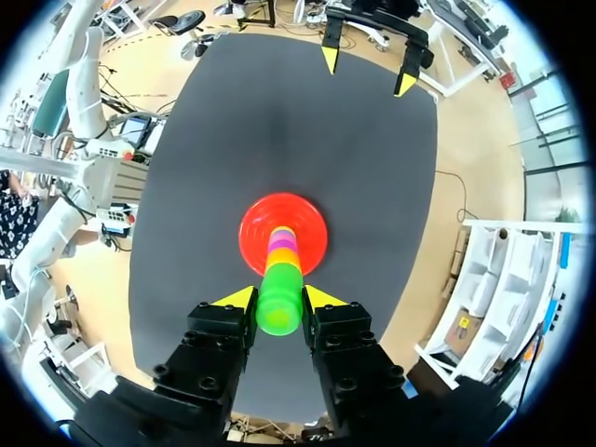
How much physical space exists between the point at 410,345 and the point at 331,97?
1740mm

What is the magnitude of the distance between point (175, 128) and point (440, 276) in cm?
168.7

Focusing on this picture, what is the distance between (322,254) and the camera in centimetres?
36.9

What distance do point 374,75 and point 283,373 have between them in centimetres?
81.8

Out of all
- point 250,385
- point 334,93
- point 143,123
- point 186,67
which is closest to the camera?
point 334,93

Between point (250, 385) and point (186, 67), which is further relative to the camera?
point (186, 67)

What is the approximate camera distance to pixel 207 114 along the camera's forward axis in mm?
385

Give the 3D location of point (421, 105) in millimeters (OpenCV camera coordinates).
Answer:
(363, -302, 373)

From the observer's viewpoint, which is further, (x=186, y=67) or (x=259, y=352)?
(x=186, y=67)

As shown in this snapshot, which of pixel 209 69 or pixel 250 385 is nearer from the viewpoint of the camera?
pixel 209 69

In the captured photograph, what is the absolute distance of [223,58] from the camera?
0.38 m

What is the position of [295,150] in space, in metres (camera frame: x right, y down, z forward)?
(0.018, -0.136, 0.384)

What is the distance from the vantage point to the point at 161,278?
0.40 metres

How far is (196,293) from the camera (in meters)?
0.40

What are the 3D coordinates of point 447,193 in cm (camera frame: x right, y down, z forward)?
(115.6, -17.5, 105.9)

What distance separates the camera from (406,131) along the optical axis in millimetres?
377

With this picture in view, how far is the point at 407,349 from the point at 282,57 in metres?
1.93

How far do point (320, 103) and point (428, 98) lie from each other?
34.1 centimetres

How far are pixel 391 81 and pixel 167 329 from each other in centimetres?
90.5

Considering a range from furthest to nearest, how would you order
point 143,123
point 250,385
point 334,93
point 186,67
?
point 186,67
point 143,123
point 250,385
point 334,93

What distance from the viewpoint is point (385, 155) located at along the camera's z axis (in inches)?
14.98

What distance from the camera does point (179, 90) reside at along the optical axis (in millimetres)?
1048

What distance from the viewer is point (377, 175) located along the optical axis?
1.255 ft
